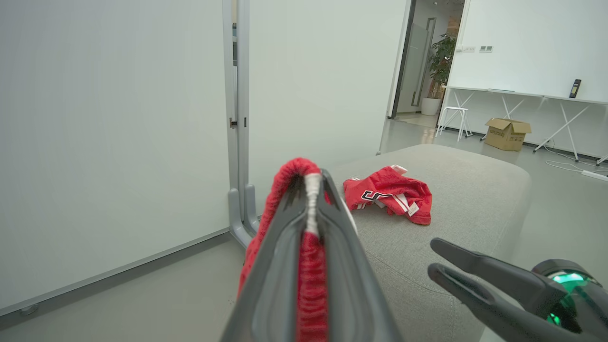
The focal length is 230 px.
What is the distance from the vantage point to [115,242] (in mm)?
648

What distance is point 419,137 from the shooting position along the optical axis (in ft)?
11.408

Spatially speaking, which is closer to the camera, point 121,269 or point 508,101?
point 121,269

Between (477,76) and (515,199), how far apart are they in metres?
3.649

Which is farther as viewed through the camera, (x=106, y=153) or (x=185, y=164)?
(x=185, y=164)

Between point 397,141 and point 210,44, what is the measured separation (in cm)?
295.7

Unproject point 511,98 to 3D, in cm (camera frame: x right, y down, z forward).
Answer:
(295.2, -93.3, 323.0)

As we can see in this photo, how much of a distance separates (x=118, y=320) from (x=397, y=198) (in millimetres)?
792

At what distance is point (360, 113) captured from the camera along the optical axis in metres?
1.263

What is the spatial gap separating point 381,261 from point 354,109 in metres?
0.914

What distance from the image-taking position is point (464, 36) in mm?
3456

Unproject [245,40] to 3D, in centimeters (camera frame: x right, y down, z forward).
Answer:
(-19.0, -39.6, 73.9)

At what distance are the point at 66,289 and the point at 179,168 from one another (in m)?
0.443

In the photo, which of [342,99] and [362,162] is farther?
[342,99]

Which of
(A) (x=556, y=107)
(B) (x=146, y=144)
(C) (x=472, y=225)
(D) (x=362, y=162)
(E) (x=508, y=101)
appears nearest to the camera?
(C) (x=472, y=225)

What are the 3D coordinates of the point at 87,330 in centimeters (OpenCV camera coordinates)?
(-56.4, 43.2, 55.7)

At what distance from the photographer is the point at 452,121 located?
3.894 meters

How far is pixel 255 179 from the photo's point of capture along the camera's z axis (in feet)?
3.031

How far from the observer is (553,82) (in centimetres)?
279.0

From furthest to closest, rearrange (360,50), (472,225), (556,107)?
(556,107) > (360,50) > (472,225)

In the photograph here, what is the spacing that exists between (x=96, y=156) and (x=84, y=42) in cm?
26.6

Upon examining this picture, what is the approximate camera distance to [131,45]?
0.549m

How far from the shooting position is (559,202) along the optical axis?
1.540 meters
